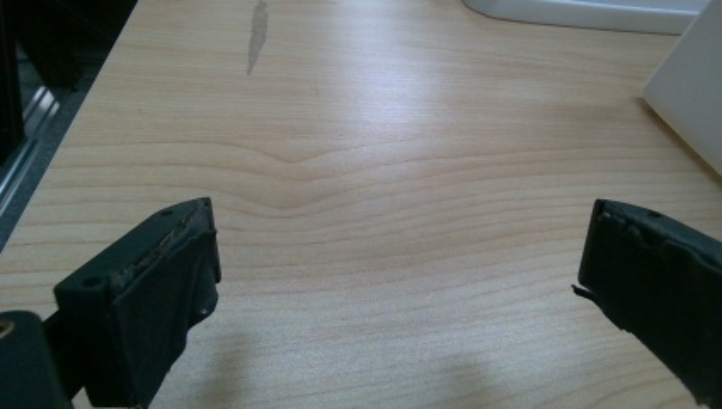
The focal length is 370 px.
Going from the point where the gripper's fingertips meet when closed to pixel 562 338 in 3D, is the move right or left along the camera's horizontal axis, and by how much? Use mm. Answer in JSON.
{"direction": "right", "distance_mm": 55}

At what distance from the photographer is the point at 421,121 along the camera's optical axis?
0.586ft

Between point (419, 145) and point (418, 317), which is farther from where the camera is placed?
point (419, 145)

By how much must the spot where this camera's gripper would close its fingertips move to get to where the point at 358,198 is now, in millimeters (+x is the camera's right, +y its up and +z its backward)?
(-11, 4, -31)

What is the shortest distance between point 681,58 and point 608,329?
160mm

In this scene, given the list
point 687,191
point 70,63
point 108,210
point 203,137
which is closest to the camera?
point 108,210

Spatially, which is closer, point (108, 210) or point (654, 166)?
point (108, 210)

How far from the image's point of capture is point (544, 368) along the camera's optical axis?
4.35 inches

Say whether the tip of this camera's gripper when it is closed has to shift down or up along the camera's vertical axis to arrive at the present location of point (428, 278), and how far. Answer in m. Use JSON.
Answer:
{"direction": "down", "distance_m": 0.023}

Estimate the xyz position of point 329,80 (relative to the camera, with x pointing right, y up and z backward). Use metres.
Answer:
(-0.016, 0.063, -0.189)

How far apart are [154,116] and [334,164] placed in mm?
79

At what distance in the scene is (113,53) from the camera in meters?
0.177

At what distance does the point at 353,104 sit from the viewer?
0.588ft

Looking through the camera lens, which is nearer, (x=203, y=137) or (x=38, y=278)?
(x=38, y=278)

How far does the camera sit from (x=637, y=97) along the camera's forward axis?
0.226 meters

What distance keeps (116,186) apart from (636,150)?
237 millimetres

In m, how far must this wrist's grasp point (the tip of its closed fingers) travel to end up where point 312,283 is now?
0.035

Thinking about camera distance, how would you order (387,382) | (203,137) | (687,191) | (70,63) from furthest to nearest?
(70,63)
(687,191)
(203,137)
(387,382)

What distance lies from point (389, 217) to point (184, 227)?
81 millimetres

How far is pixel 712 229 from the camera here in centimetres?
16.1

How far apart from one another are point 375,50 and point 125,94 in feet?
0.430

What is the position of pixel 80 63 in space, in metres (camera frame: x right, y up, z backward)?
(-0.586, 0.295, -0.766)

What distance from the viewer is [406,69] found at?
207 mm

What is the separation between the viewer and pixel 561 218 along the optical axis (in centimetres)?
15.1

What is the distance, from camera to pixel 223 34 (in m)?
0.202

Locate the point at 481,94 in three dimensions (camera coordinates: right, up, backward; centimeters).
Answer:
(6.6, 6.0, -20.2)

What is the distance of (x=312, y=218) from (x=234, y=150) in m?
0.046
